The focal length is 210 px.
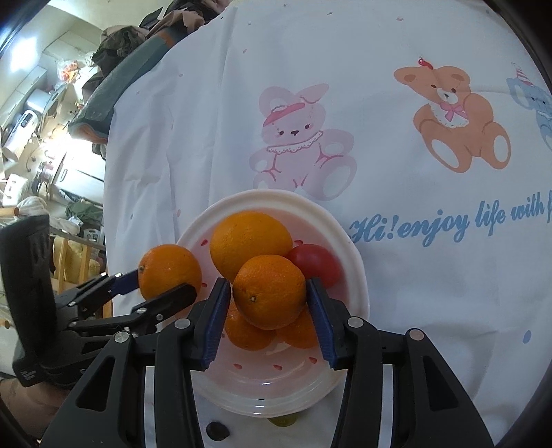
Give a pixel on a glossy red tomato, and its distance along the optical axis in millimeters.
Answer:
(316, 264), 136 millimeters

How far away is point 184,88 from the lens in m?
0.335

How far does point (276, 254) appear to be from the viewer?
143mm

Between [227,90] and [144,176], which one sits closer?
[227,90]

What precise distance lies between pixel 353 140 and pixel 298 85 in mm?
111

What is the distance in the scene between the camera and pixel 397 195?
0.134 meters

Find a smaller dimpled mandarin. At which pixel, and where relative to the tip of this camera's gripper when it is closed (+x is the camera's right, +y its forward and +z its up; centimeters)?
(270,291), offset (0.0, -2.3, 0.4)

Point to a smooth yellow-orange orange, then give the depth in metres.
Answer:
[250,240], 0.140 metres

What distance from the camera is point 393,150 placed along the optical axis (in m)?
0.140

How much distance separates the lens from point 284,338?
0.133 meters

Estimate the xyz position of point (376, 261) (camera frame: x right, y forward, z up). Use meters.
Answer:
(0.077, 0.134, -0.023)

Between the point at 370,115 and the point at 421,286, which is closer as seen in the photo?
the point at 421,286

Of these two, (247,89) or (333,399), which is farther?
(247,89)

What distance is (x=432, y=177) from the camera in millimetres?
120

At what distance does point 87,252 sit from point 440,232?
5.651 feet

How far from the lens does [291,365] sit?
0.477 ft

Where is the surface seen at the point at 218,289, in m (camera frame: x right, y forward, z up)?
(-0.025, 0.102, -0.030)

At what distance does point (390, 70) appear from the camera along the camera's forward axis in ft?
0.484

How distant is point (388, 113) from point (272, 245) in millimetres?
154

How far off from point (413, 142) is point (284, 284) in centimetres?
14.8
